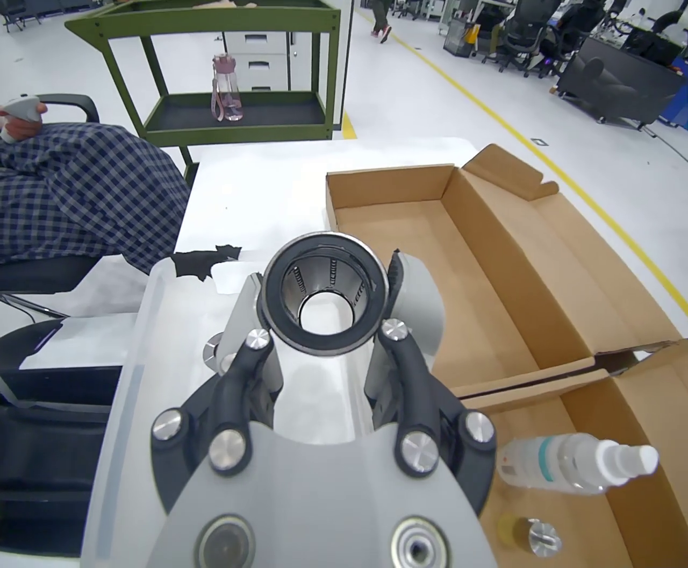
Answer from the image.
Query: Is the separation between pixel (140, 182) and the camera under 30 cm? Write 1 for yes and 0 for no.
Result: 0
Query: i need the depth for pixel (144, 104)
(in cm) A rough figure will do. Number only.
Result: 204
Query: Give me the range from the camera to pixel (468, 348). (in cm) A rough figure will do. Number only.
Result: 30
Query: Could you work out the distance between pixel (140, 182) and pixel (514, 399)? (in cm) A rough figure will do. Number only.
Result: 69
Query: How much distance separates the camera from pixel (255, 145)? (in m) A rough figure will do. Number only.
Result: 0.55
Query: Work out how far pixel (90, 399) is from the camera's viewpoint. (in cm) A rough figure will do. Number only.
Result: 55
